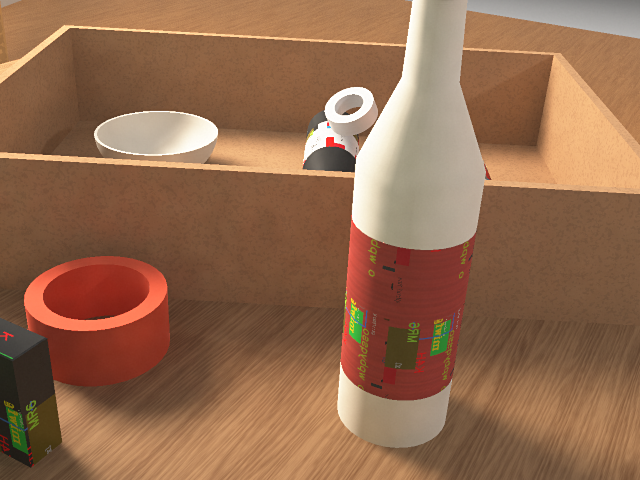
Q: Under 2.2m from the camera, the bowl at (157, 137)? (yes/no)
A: Yes.
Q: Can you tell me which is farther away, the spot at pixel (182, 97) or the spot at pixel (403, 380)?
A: The spot at pixel (182, 97) is further away.
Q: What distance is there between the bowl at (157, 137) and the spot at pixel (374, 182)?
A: The distance is about 0.528m.
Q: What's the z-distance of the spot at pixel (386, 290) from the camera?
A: It's about 0.466m away.
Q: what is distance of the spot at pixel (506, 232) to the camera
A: About 0.622m from the camera.
